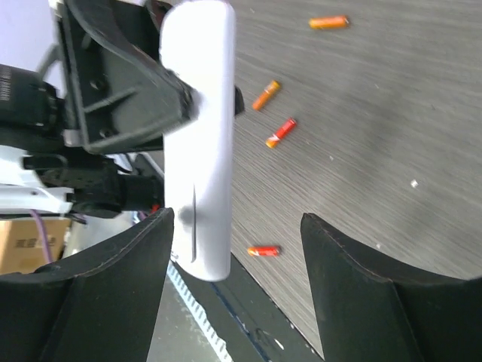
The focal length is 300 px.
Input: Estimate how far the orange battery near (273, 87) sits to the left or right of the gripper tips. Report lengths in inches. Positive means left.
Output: -1.5
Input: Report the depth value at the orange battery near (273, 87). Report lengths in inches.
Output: 13.7
